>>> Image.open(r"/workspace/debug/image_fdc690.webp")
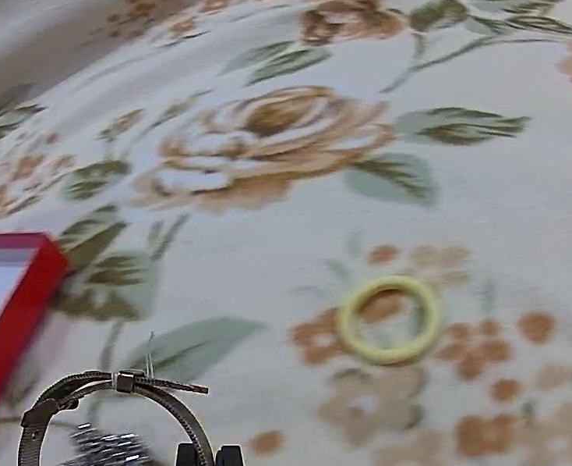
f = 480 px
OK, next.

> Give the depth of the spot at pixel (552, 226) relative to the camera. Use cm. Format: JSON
{"estimate_cm": 18.9}
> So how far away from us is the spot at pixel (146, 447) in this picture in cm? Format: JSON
{"estimate_cm": 17.6}
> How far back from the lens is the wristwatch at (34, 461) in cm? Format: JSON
{"estimate_cm": 11.0}
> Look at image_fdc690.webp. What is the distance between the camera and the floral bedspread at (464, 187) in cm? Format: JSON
{"estimate_cm": 21.8}
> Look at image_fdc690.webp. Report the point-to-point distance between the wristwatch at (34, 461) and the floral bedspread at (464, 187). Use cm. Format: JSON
{"estimate_cm": 20.8}
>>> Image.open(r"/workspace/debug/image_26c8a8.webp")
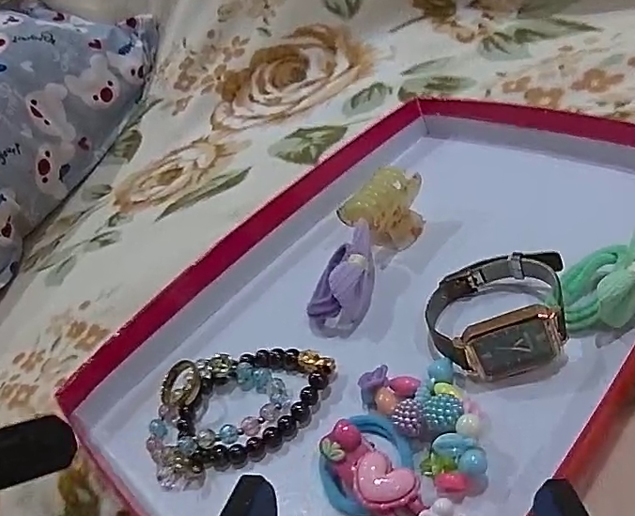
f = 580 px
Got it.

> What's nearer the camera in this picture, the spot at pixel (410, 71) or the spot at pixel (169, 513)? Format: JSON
{"estimate": "spot at pixel (169, 513)"}
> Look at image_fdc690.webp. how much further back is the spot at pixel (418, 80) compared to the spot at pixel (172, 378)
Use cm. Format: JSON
{"estimate_cm": 9.3}
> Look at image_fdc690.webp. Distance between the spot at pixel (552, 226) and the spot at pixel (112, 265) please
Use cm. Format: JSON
{"estimate_cm": 23.1}
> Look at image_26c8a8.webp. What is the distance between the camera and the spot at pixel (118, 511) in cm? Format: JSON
{"estimate_cm": 23.0}
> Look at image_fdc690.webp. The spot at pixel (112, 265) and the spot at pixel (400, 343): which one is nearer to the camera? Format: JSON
{"estimate": "spot at pixel (400, 343)"}
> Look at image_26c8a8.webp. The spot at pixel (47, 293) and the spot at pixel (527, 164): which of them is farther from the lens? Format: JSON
{"estimate": "spot at pixel (47, 293)"}
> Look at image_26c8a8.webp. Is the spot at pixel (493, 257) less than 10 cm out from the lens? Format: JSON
{"estimate": false}
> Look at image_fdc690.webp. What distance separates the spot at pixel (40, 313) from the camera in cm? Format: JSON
{"estimate_cm": 25.5}
